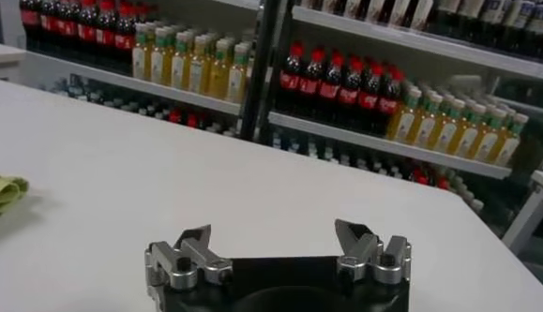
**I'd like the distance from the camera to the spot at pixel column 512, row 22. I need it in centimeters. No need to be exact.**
Around 98 cm

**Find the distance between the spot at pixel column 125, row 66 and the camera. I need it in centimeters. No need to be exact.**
Around 116 cm

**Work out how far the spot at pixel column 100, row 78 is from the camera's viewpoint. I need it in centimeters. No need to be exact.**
Around 115 cm

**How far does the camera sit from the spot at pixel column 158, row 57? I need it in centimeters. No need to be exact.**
Around 112 cm

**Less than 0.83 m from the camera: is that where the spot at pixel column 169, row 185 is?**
Yes

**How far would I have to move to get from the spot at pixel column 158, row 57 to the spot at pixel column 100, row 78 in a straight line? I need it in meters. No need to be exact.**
Around 0.24 m

